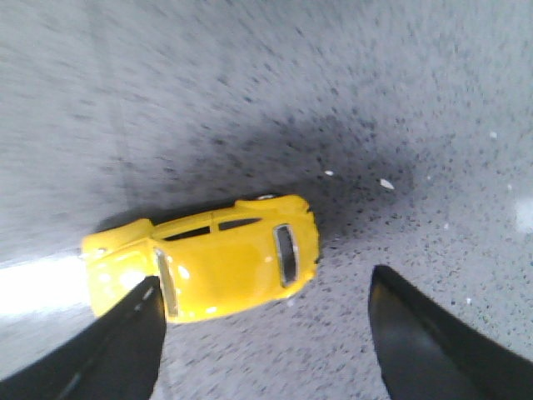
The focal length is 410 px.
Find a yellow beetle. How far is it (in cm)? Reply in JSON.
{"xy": [222, 262], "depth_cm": 15.7}
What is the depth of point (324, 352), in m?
0.211
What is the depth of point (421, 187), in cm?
21.0
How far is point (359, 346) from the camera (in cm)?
21.4
